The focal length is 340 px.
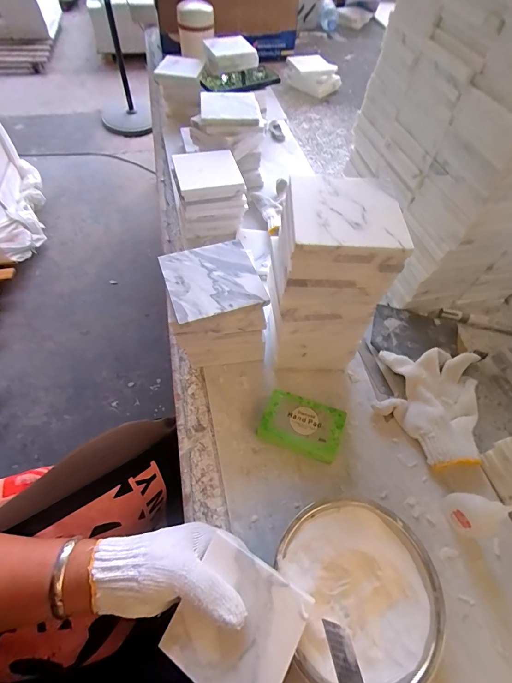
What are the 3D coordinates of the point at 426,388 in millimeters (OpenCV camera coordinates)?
(222, 61, 439)

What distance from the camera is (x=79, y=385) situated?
4.413 ft

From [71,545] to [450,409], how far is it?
448 mm

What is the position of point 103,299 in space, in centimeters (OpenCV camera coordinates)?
(-72.7, -20.1, 160.7)

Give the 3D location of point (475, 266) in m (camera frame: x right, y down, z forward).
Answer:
(0.312, -0.107, 0.479)

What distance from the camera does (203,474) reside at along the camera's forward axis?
0.397m

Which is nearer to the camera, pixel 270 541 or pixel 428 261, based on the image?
pixel 270 541

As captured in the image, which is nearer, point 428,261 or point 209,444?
point 209,444

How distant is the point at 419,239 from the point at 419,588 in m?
0.413

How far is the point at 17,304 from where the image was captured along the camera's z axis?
1.537 meters

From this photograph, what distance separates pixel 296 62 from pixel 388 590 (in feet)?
4.150

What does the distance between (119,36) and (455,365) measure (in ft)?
8.891

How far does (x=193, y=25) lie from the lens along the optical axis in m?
0.879

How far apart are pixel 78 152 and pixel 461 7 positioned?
2.409 m

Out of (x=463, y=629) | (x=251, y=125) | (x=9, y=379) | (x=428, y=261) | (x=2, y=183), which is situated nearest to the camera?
(x=463, y=629)

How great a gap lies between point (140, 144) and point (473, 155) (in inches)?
94.77

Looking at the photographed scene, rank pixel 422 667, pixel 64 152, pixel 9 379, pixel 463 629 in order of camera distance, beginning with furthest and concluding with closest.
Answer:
1. pixel 64 152
2. pixel 9 379
3. pixel 463 629
4. pixel 422 667

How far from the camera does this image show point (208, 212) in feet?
1.857

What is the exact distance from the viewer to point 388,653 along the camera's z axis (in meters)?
0.288

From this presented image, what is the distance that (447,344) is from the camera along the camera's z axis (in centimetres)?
52.0

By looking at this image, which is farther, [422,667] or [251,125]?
[251,125]

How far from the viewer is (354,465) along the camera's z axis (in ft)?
1.317

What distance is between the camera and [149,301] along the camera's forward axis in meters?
1.601
